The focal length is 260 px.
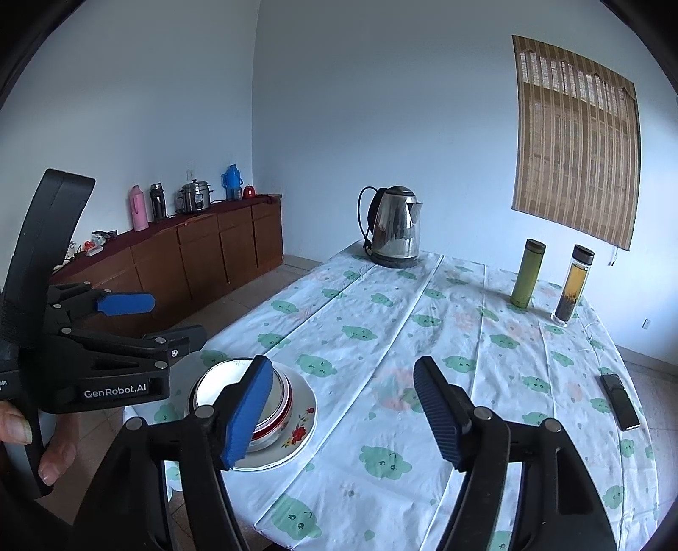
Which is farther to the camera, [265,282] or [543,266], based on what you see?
[265,282]

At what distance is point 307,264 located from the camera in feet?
8.987

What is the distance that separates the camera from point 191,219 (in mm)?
1728

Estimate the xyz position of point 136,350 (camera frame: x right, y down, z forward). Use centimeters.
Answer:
(-10.9, 3.1, 10.4)

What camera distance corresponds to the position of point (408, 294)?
2.158ft

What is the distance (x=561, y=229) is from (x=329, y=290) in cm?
192.3

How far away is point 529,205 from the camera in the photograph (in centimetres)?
150.6

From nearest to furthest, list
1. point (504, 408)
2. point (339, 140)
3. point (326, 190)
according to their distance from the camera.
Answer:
point (504, 408) < point (339, 140) < point (326, 190)

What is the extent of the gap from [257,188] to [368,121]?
4.864ft

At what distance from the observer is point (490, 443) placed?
0.059 m

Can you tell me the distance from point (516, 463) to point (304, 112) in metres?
2.699

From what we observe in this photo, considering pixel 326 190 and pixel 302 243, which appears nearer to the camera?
pixel 326 190

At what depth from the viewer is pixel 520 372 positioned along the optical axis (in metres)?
0.396

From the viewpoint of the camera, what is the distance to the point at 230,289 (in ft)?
7.467

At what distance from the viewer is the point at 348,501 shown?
0.741ft

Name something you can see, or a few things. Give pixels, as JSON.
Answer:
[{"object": "dark remote", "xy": [620, 401]}]

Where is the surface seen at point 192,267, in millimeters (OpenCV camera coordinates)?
(-1205, -197, 1855)

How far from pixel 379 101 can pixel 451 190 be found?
3.094ft
